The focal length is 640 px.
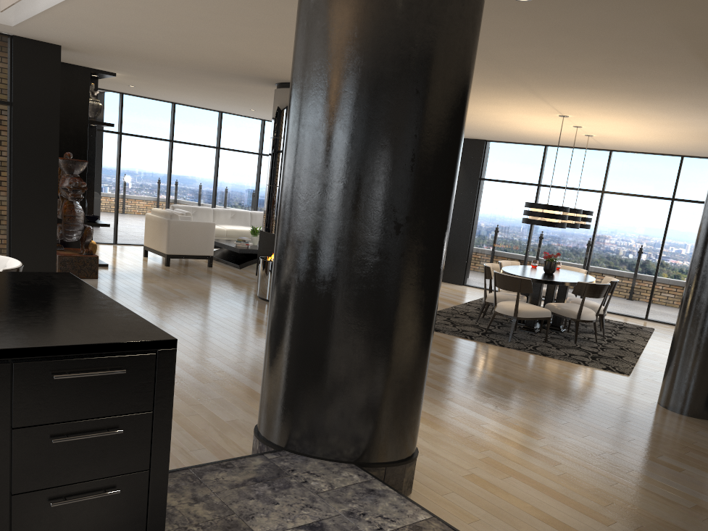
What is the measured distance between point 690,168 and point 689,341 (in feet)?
19.6

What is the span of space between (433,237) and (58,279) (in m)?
1.71

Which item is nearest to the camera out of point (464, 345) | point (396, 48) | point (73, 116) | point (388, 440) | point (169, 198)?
point (396, 48)

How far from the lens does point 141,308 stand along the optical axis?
7.08m

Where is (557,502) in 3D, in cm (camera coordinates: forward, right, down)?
(353, 116, 134)

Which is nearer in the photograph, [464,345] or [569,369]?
[569,369]

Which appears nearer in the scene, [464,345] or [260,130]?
[464,345]

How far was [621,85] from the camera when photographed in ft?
18.9

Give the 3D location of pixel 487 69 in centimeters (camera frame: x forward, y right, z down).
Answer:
(578, 116, -170)

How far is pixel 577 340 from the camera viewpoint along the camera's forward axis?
27.0ft

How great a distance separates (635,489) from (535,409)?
1383 mm

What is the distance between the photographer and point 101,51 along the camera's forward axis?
7447 millimetres

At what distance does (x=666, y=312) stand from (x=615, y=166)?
261cm

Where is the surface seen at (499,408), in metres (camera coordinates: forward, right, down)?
(5.09, 1.18, 1.16)

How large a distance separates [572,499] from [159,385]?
8.72ft

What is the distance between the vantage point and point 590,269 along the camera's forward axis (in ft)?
37.1

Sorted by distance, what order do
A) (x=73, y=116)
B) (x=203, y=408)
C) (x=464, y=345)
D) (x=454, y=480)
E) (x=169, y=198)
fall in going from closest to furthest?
(x=454, y=480) → (x=203, y=408) → (x=464, y=345) → (x=73, y=116) → (x=169, y=198)

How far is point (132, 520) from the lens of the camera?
1.99m

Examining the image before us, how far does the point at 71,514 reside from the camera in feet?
6.11

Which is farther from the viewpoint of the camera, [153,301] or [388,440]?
[153,301]

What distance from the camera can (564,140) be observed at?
10.5 meters

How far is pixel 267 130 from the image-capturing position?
1383 centimetres

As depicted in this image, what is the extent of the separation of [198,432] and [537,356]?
445cm
